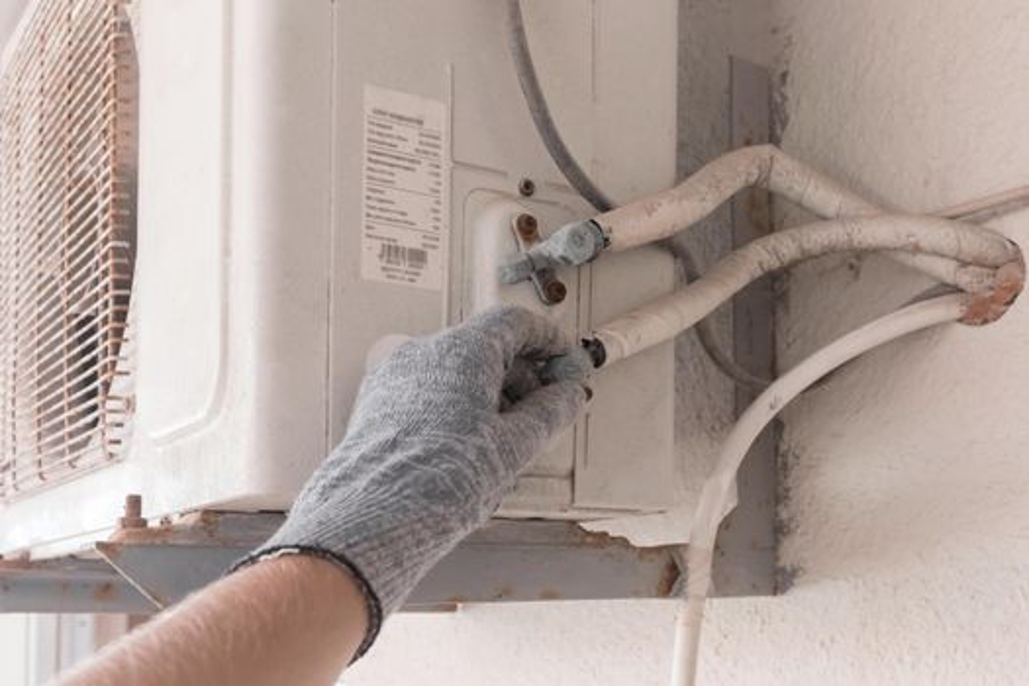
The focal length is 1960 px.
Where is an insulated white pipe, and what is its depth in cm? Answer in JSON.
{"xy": [786, 255], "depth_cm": 127.5}
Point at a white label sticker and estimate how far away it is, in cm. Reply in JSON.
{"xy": [404, 189], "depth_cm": 114.4}
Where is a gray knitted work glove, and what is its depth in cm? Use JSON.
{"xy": [432, 453], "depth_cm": 102.1}
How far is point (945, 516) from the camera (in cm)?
124.5
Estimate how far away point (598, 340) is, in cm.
117.2
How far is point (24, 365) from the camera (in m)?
1.426
